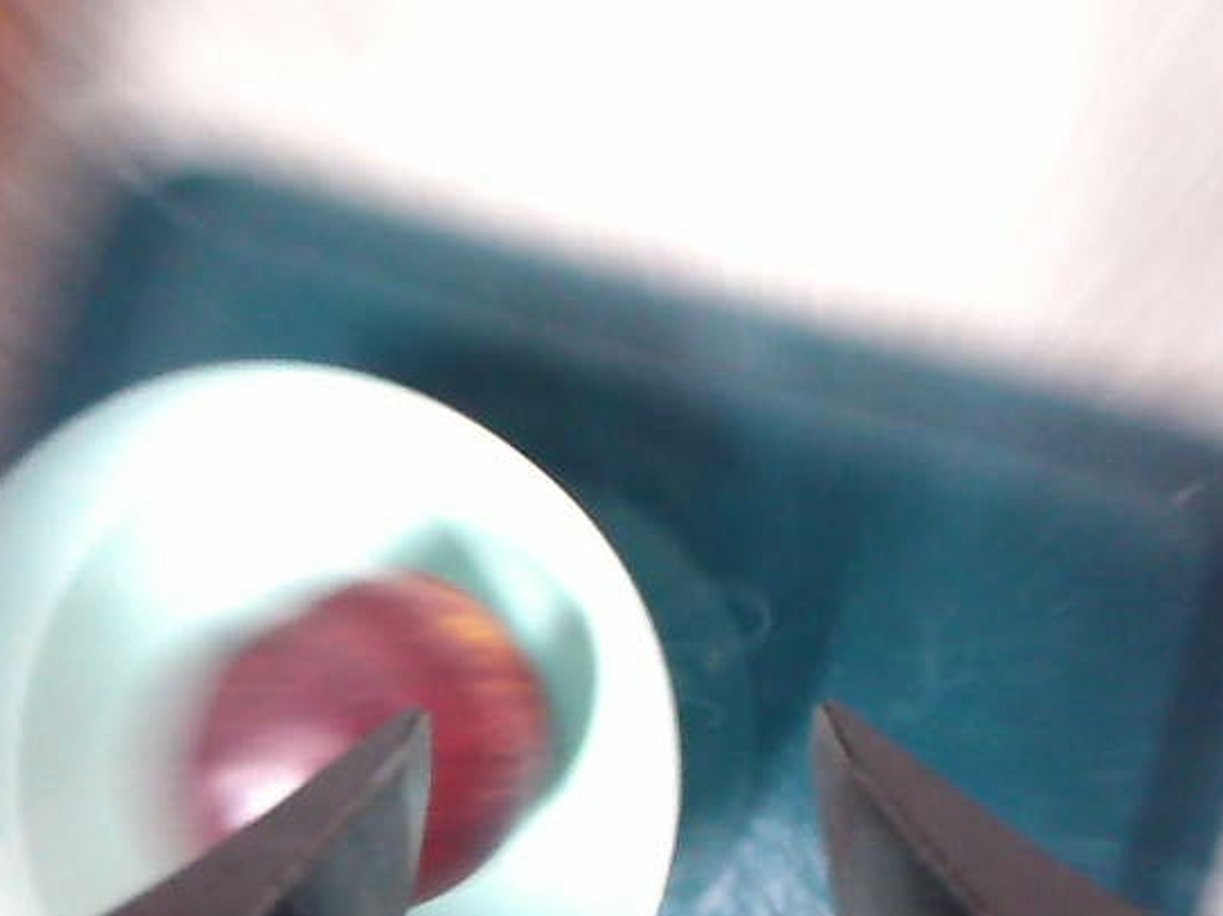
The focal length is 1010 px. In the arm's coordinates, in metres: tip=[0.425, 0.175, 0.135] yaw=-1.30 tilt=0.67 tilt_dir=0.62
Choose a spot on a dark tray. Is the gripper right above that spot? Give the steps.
Dark tray: pixel (1034, 578)
Going straight down, the gripper lands at: (738, 750)
Offset right in the image ≈ 0.061 m
Offset up in the image ≈ 0.035 m
Image right, in the arm's axes = (cos(yaw), sin(yaw)) = (cos(-1.30), sin(-1.30)) = (0.267, -0.964)
Image up, in the arm's axes = (-sin(yaw), cos(yaw)) = (0.964, 0.267)
Move = offset right × image right + offset up × image up = 0.061 × (0.267, -0.964) + 0.035 × (0.964, 0.267) = (0.050, -0.049) m
Goal = tip + move = (0.425, 0.175) + (0.050, -0.049) = (0.475, 0.126) m
Distance to move = √(0.050² + (-0.049)²) = 0.070 m
Lined up (within 0.02 m)? 0.070 ≥ 0.02, so no
